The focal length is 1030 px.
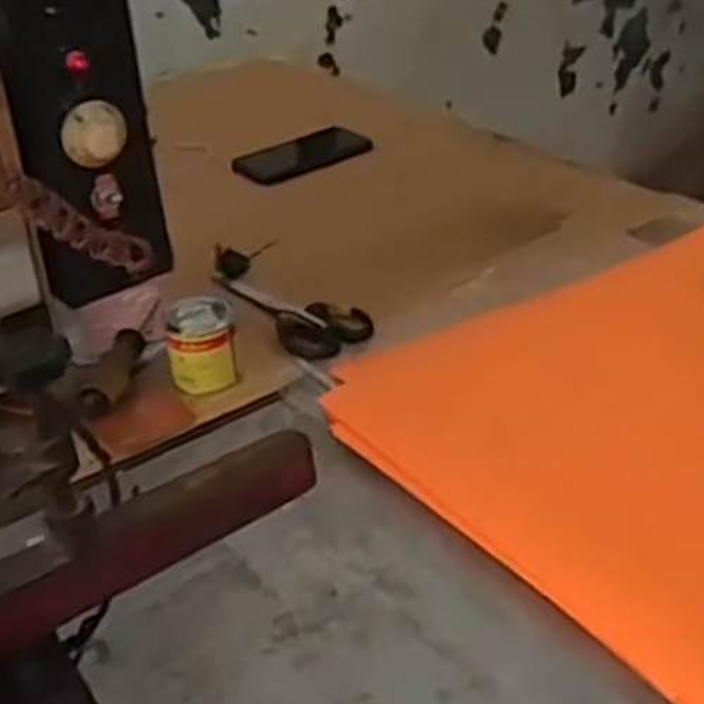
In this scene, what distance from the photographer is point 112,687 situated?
22.58 inches

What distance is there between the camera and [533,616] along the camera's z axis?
0.599 m

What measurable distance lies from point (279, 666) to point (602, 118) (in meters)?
2.421

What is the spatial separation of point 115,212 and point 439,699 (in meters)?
0.374

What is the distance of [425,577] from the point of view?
2.079ft

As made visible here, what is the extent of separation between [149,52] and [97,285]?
1323mm

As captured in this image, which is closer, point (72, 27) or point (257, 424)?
point (72, 27)

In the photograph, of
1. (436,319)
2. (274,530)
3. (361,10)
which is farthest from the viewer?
(361,10)

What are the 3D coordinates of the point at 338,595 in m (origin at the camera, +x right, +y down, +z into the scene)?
(-0.008, 0.146, 0.624)

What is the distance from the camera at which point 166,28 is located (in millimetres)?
1907

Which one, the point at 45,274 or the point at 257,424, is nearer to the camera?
the point at 45,274

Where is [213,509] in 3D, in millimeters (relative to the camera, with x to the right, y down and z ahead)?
(-68, 77, 504)

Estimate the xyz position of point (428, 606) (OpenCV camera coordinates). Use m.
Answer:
(0.045, 0.150, 0.613)

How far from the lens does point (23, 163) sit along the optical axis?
2.106 ft

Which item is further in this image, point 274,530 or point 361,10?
point 361,10

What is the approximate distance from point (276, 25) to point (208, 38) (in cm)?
15.3

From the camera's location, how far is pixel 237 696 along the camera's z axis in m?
0.561

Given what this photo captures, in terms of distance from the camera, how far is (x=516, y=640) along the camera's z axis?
58.7 centimetres

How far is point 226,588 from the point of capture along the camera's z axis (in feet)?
2.085

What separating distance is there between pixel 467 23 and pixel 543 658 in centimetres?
198.7

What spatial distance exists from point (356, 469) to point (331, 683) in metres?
0.183

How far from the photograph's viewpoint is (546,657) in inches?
22.65

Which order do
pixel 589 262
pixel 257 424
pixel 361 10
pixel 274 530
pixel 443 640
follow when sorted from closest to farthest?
pixel 443 640 < pixel 274 530 < pixel 257 424 < pixel 589 262 < pixel 361 10
